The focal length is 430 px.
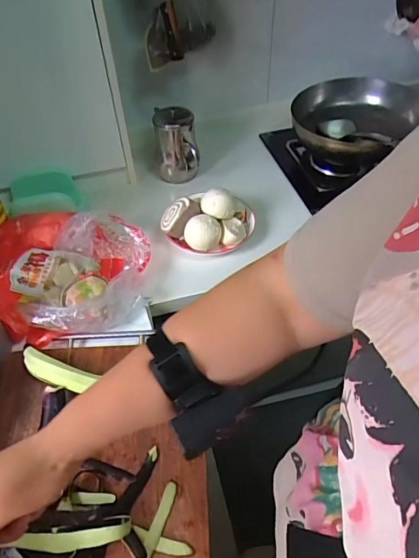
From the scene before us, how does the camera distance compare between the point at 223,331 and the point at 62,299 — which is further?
the point at 62,299

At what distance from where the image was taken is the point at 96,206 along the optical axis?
123.0cm

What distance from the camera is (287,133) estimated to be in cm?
126.7

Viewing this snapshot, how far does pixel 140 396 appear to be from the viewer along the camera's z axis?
0.367 meters

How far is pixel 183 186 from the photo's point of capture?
1.178m

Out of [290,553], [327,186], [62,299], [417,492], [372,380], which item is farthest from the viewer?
[327,186]

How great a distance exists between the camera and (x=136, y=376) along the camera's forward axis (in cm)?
37.0

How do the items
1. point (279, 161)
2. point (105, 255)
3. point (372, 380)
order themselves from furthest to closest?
point (279, 161) > point (105, 255) > point (372, 380)

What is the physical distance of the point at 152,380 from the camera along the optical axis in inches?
14.46

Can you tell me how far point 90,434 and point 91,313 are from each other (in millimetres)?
436

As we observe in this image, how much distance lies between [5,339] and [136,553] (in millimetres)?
442

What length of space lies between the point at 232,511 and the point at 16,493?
1194mm

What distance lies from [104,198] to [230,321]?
3.068 ft

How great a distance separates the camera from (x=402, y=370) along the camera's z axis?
24.4cm

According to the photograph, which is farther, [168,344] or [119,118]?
[119,118]

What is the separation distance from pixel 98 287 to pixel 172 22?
0.665 meters

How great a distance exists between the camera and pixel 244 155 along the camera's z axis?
46.57 inches

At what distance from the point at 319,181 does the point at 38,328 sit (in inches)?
28.87

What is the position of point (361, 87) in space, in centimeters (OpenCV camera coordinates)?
(41.0, -51.6, 116.6)

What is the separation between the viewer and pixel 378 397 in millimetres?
259

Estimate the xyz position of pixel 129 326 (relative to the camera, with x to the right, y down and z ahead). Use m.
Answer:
(-0.155, 0.091, 0.832)

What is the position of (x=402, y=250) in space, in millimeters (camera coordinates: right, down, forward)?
(121, -18, 272)
